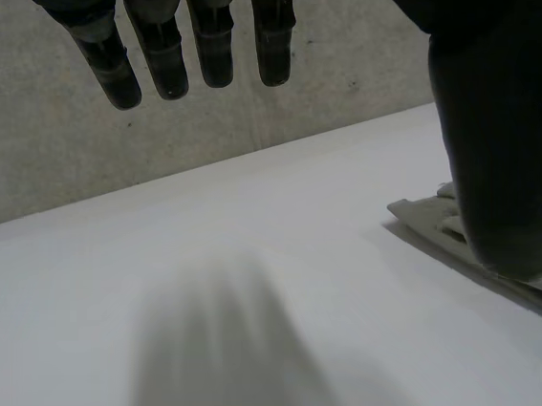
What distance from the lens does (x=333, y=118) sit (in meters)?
0.737

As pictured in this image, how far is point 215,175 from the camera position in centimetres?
62.2

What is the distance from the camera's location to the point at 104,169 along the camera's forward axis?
0.644 meters

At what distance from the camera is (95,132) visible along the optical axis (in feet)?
2.045

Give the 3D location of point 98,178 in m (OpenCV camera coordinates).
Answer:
(-0.291, -0.042, 0.644)

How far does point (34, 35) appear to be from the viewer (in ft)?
1.847

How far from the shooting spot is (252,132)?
69.9cm

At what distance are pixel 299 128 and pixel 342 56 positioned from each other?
157 mm

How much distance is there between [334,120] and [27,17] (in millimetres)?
523

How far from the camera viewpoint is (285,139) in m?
0.721

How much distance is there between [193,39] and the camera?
621 mm

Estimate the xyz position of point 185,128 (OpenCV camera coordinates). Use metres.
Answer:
(-0.148, -0.130, 0.662)

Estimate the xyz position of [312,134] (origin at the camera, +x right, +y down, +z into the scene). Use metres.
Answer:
(0.081, -0.135, 0.734)

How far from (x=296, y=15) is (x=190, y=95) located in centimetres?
23.5

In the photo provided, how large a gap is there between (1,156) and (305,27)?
1.785ft

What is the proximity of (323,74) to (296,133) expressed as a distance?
120 millimetres

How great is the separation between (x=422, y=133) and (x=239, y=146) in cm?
32.0

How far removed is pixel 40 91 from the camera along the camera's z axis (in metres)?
0.585
